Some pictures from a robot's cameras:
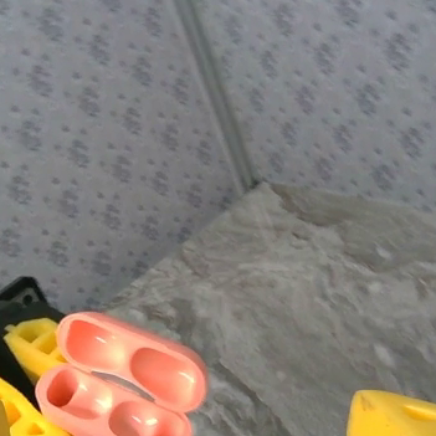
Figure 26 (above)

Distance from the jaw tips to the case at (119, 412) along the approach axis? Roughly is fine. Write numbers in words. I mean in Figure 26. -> Six centimetres
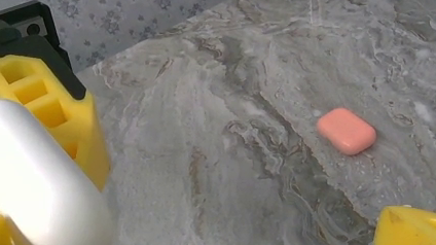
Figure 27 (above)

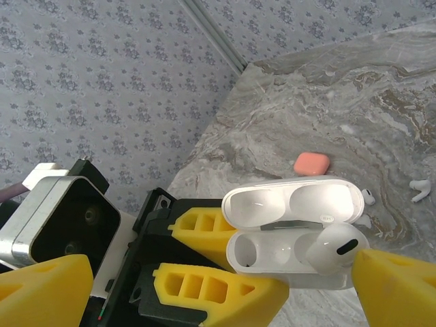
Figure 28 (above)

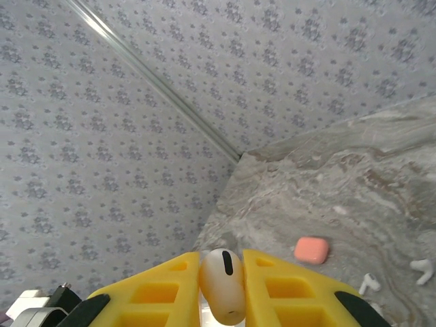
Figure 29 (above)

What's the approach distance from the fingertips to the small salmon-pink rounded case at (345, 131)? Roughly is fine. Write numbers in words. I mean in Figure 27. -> Twenty-nine centimetres
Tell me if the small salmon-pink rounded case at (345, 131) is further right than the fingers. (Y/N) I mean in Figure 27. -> Y
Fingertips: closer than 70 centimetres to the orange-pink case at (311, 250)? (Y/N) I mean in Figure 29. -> Y
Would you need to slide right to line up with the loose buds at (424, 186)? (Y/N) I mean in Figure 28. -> Y
